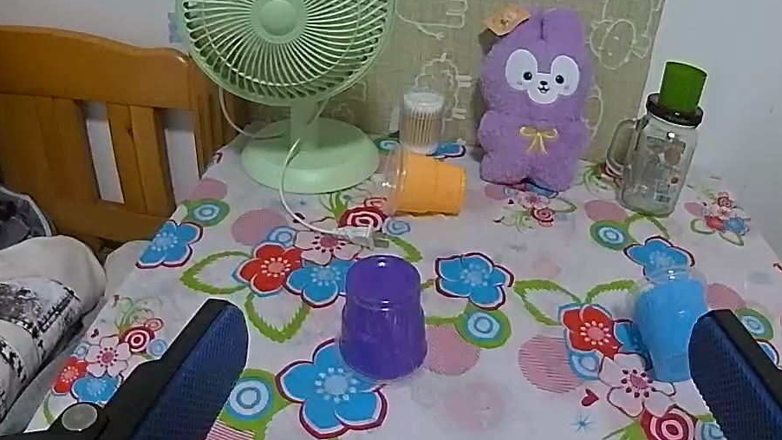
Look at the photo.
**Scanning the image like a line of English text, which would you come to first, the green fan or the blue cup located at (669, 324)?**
the green fan

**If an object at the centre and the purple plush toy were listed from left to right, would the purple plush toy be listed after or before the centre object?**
after

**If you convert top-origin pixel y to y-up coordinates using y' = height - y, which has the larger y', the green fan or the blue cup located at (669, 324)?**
the green fan

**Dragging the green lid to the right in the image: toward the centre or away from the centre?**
away from the centre

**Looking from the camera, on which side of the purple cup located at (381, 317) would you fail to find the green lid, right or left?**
left

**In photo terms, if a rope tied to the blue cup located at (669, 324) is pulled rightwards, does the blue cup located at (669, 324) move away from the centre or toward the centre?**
away from the centre

